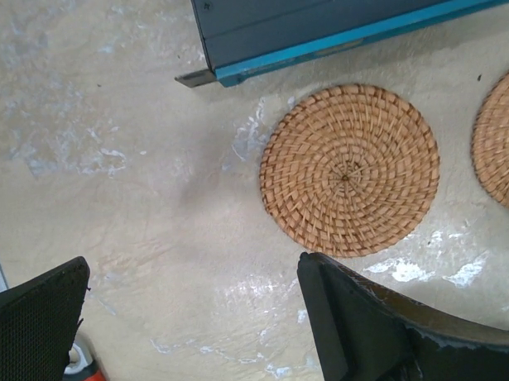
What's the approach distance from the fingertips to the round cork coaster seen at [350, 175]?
7.8cm.

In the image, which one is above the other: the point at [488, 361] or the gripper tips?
The gripper tips.

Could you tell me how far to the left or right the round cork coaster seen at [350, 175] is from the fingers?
Right 9.0cm.

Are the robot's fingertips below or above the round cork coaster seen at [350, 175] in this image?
Below.

